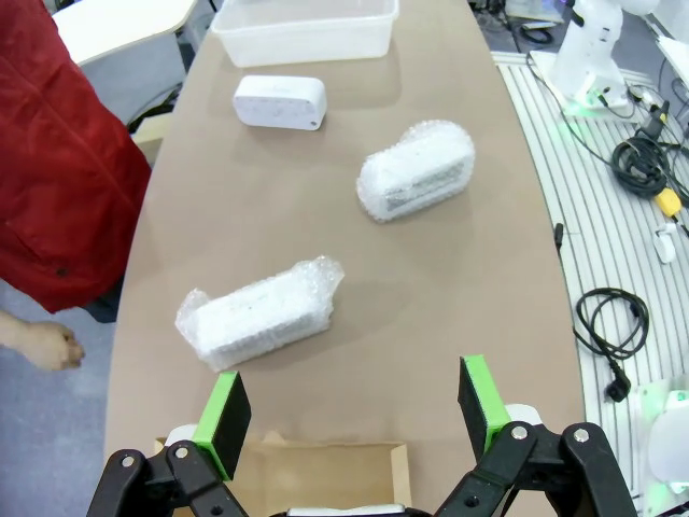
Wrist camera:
Not the pixel distance, the real one: how far is the spot at pixel (40, 441) from the spot at pixel (248, 351)? Answer in inches. A rough figure will do.
=> 66 inches
Is the separation between the spot at pixel (278, 429) and the camera under 8 inches?
=> no
Find the distance between the spot at pixel (580, 148) and the camera. Answer in inches. A rough figure will do.
=> 28 inches
How far is the spot at pixel (248, 351) from where the picture was taken? Answer in inches. A rough figure will do.
=> 16 inches
If you measured straight from the spot at pixel (580, 148) to the spot at pixel (523, 380) with a ruler, what would you get? Answer in inches. A rough figure will do.
=> 23 inches
